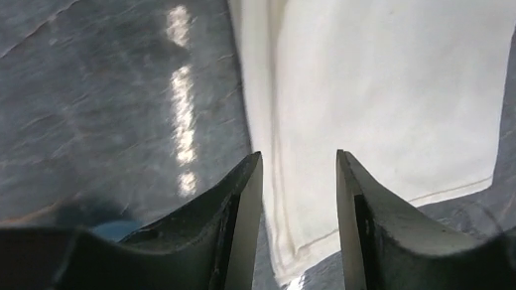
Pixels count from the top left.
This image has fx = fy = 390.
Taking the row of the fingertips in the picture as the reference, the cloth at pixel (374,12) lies above it.
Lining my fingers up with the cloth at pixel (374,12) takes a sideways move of 5.0 cm right.
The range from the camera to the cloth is 25.9 cm.
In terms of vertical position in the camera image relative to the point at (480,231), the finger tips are further up.
